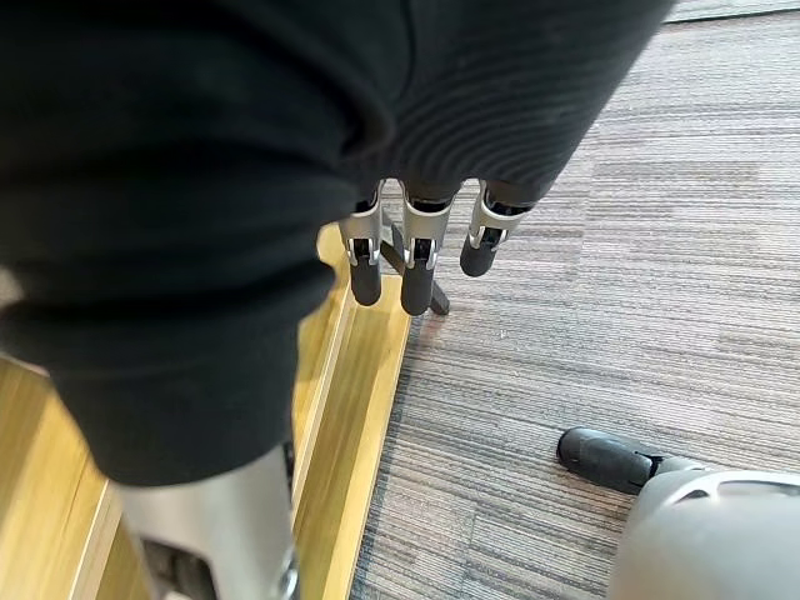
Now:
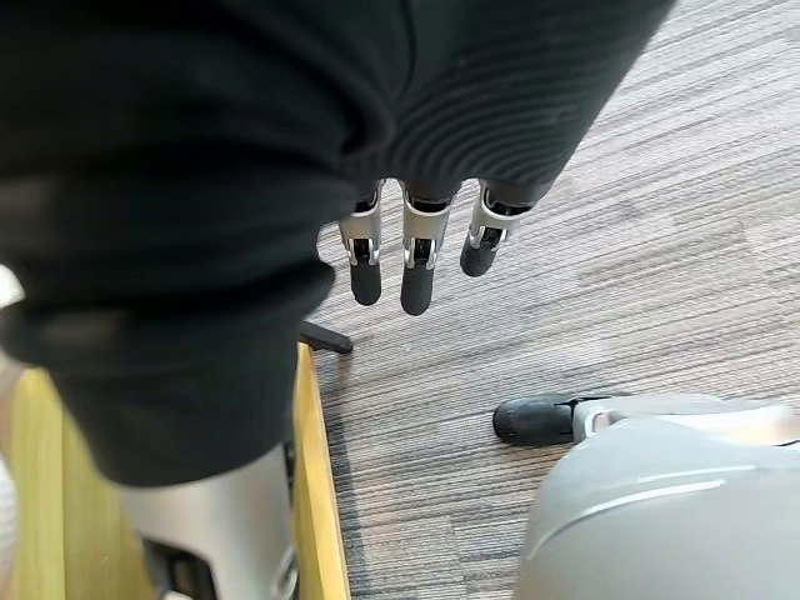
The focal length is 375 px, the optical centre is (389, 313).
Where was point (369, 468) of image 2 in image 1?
[418, 426]
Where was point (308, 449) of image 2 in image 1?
[377, 385]
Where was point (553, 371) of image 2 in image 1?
[645, 420]
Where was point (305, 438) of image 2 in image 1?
[379, 374]
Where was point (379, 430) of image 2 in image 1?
[442, 398]
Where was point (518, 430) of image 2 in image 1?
[582, 459]
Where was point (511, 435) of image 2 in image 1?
[573, 461]
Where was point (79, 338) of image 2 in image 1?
on the gripper
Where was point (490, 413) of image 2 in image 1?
[560, 431]
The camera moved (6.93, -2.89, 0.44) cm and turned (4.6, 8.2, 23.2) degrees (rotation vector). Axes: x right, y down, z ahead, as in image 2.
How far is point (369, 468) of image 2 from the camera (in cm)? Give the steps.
Match in image 1: (418, 426)
Lens distortion: small
Without the rotation = (418, 426) rotated by (-4.6, -8.2, -23.2) degrees = (415, 447)
Shift in x = 415 - 369 = 46 px
Pixels from centre = 415 - 389 = 26 px
Depth = (focal length × move right - pixels from centre × move ahead) / shift = (375 × 6.93 - 26 × 0.44) / 46 = (2598.75 - 11.44) / 46 = 2587.31 / 46 = 56.2 cm
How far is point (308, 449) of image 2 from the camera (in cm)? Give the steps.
Match in image 1: (377, 385)
Lens distortion: small
Without the rotation = (377, 385) rotated by (-4.6, -8.2, -23.2) degrees = (360, 427)
Shift in x = 360 - 308 = 52 px
Pixels from centre = 360 - 389 = -29 px
Depth = (focal length × move right - pixels from centre × move ahead) / shift = (375 × 6.93 - (-29) × 0.44) / 52 = (2598.75 - (-12.76)) / 52 = 2611.51 / 52 = 50.2 cm
